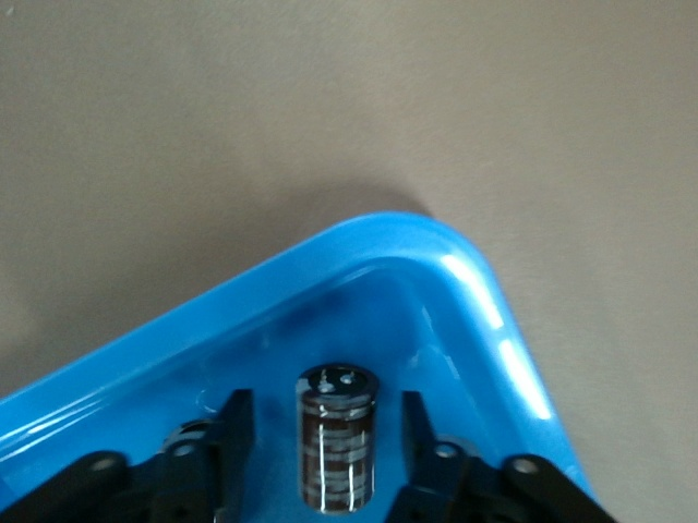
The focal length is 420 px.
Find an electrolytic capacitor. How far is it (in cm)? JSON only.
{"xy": [336, 438], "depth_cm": 13.5}
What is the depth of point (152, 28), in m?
0.140
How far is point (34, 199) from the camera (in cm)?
15.3
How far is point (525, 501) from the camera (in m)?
0.096
